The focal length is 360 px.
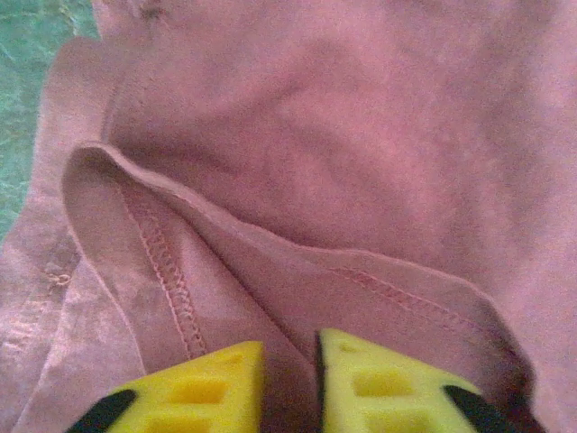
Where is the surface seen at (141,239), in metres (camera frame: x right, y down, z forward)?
(-0.041, 0.006, 0.102)

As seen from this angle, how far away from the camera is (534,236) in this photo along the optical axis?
110 mm

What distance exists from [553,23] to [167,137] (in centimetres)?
11.6

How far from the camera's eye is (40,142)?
0.343 ft

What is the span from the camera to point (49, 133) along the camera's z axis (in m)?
0.104

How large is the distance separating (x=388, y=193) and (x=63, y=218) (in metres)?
0.100

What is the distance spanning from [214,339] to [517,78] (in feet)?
0.386

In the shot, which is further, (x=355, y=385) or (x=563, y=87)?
(x=563, y=87)

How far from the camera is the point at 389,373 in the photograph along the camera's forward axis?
6.5 cm

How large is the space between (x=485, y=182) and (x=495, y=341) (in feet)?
0.155

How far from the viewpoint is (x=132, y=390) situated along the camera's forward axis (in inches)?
2.50

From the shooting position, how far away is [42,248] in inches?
4.29

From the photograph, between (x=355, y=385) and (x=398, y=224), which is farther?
(x=398, y=224)

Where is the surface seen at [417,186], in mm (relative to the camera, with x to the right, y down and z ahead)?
(41, -9, 108)

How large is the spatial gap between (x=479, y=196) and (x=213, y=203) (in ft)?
0.266

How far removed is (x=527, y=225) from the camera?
0.109 meters

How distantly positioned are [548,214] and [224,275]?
0.101 m

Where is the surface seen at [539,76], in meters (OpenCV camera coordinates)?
(0.076, -0.042, 0.104)

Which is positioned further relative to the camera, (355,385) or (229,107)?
(229,107)

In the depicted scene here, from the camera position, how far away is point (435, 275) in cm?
10.1

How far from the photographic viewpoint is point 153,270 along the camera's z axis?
102mm
